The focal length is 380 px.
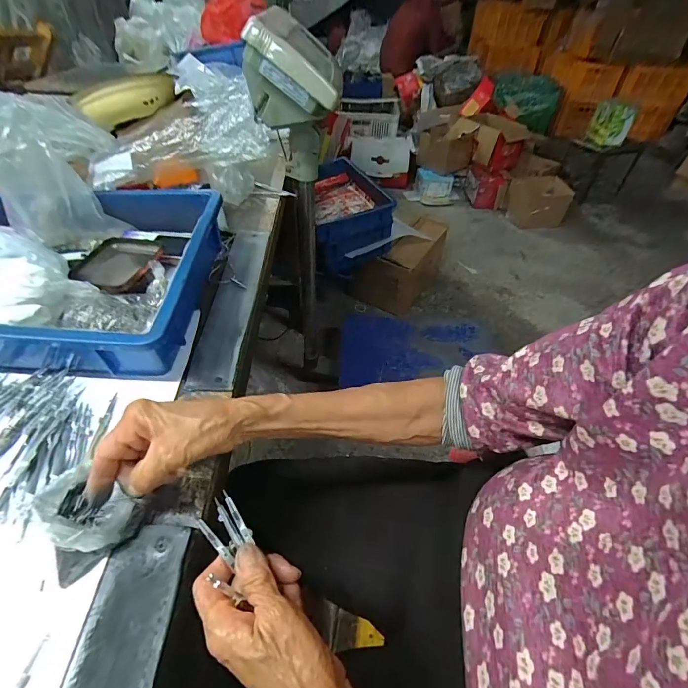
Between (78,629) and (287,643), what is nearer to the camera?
(287,643)

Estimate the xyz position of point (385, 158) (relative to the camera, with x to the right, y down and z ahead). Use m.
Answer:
(0.295, -1.313, 2.678)

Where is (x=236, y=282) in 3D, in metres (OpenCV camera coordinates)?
(-0.157, -0.090, 0.554)

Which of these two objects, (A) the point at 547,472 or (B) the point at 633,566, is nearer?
(B) the point at 633,566

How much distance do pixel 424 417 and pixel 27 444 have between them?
36.3 centimetres

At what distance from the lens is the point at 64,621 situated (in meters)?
0.261

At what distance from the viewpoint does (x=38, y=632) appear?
0.850 feet

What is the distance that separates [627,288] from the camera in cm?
178.0

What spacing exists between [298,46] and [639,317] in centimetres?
86.8

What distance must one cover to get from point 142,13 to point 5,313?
236.8 cm

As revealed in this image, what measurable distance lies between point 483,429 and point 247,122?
68.5cm

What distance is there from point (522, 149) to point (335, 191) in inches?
51.49

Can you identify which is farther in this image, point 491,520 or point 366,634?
point 366,634

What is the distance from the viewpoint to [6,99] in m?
0.759

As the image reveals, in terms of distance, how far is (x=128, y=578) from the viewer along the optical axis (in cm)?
27.4

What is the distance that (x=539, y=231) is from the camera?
2.156 meters

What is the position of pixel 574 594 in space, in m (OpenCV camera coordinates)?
(0.136, 0.148, 0.224)

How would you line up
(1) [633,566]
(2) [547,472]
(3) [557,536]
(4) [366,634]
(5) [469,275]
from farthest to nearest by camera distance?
(5) [469,275]
(4) [366,634]
(2) [547,472]
(3) [557,536]
(1) [633,566]

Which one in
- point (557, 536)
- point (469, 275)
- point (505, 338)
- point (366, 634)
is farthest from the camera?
point (469, 275)

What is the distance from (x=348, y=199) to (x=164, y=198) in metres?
1.105

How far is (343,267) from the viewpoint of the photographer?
58.53 inches

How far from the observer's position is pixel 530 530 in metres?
0.263

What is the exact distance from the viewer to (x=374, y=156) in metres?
2.661
